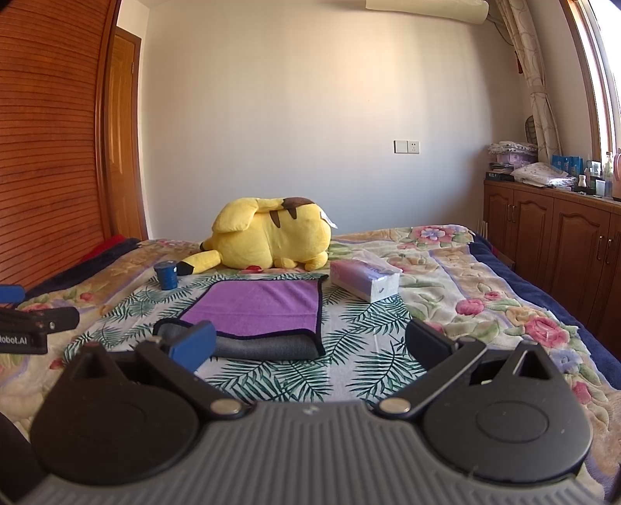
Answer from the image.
Q: which is deeper the point at (x=510, y=130) or the point at (x=522, y=436)
1: the point at (x=510, y=130)
2: the point at (x=522, y=436)
A: 1: the point at (x=510, y=130)
Q: distance camera the point at (x=224, y=306)
1: 130.6 cm
2: 39.7 cm
3: 59.1 cm
4: 87.8 cm
A: 3: 59.1 cm
Q: Distance of the point at (x=338, y=304) from camera < 100 cm?
1: No
2: Yes
A: 2: Yes
Q: What is the depth value of the point at (x=184, y=197)?
1: 1273.4 cm
2: 675.9 cm
3: 190.4 cm
4: 358.7 cm
A: 3: 190.4 cm
Q: Tell me how far into the scene the point at (x=120, y=274) sits, measured from the camera.
1: 121.8 cm
2: 77.0 cm
A: 2: 77.0 cm
Q: Depth reading at the point at (x=510, y=213)?
1: 92.7 cm
2: 40.5 cm
3: 61.3 cm
4: 140.1 cm
A: 4: 140.1 cm
